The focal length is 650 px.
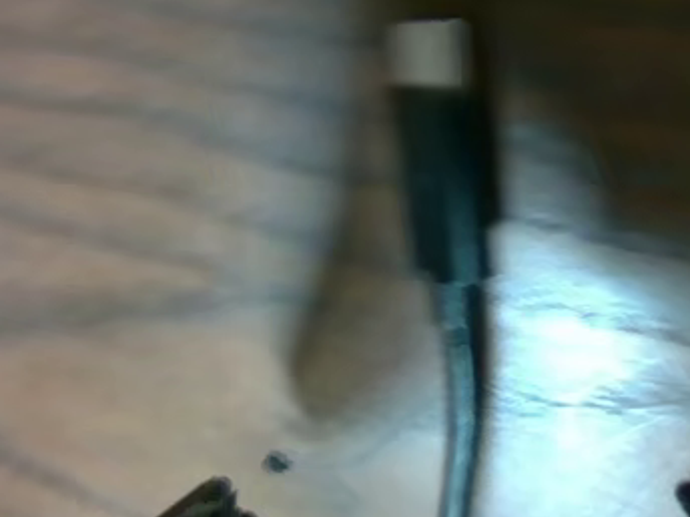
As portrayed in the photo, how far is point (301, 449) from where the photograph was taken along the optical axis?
117 millimetres

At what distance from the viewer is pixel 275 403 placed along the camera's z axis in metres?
0.114

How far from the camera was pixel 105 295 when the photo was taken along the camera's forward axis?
11.6 centimetres

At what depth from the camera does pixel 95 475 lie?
0.146m

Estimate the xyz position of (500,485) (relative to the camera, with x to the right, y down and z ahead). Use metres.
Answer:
(0.026, 0.038, 0.104)

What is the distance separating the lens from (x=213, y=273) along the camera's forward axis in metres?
0.104

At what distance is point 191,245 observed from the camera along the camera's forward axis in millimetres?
103

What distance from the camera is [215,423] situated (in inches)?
4.82

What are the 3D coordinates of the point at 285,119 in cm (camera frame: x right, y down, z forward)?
(-0.7, -1.8, 8.6)

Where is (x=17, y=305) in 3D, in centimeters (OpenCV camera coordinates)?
(-5.7, 0.9, 12.6)

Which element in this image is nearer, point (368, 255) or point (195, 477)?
point (368, 255)

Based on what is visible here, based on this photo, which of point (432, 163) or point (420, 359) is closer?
point (432, 163)

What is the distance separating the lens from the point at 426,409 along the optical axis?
3.99 inches

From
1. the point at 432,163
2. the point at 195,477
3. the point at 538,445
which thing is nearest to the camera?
the point at 432,163

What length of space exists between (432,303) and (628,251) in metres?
0.028

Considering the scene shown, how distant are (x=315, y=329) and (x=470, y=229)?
0.034 m

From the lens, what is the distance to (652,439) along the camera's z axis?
0.288ft

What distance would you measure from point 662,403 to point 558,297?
2.2cm

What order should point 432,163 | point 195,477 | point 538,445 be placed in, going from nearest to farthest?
point 432,163
point 538,445
point 195,477

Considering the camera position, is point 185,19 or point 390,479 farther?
point 390,479

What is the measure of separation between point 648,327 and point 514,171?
2.7 cm

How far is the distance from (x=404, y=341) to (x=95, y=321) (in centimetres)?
5.6

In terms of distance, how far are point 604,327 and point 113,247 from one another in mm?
76
